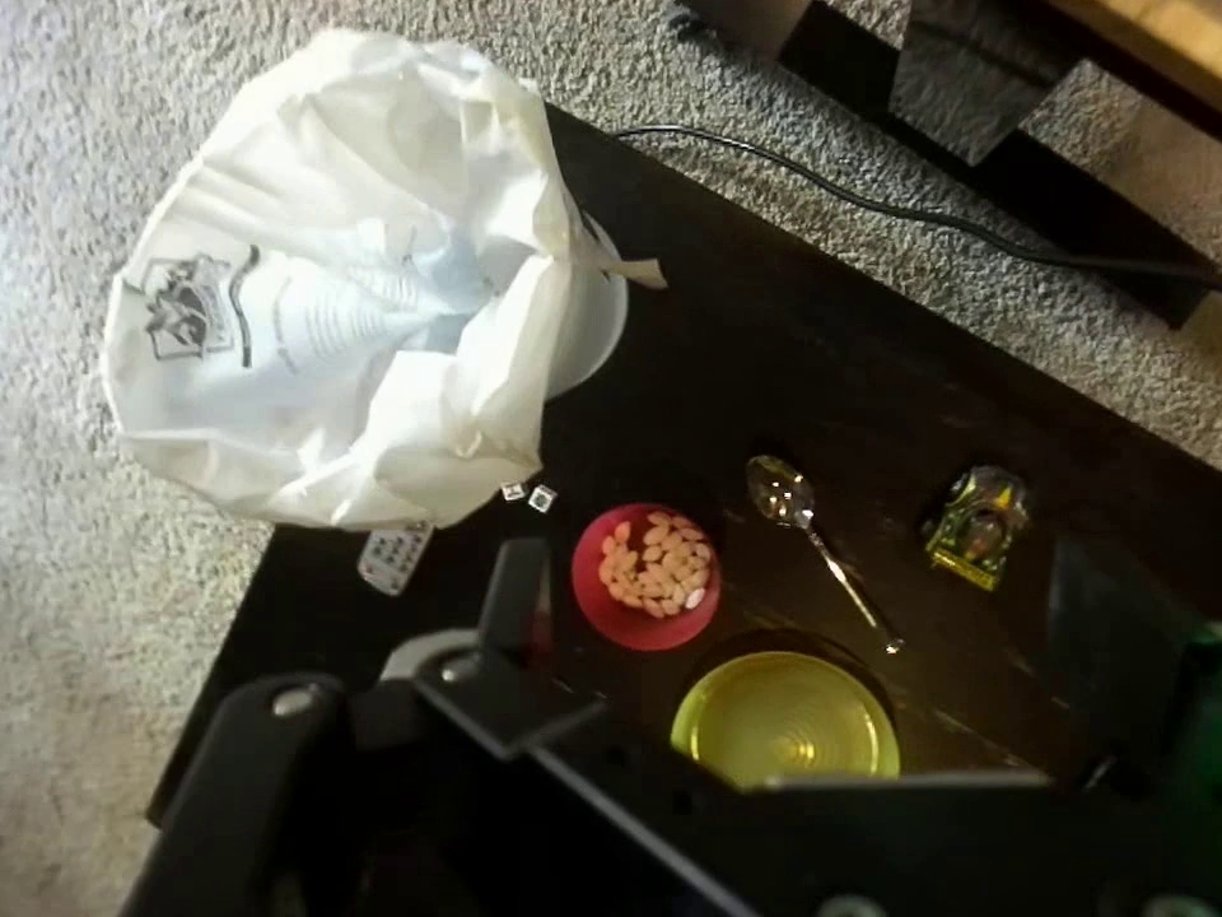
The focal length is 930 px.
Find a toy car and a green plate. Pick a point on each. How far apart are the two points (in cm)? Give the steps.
Toy car: at (979, 527), depth: about 70.6 cm
Green plate: at (786, 715), depth: about 78.4 cm
Offset across the image: about 21.0 cm
Depth offset = 78.4 - 70.6 = 7.8 cm
Total distance = sqrt(offset across the image^2 + depth offset^2) = sqrt(21.0^2 + 7.8^2) = 22.4 cm
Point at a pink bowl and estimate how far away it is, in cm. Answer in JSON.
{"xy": [648, 576], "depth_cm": 79.4}
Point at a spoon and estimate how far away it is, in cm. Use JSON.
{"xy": [824, 549], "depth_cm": 75.3}
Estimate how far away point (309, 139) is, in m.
0.461
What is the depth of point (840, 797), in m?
0.096
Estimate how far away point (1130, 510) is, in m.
0.690
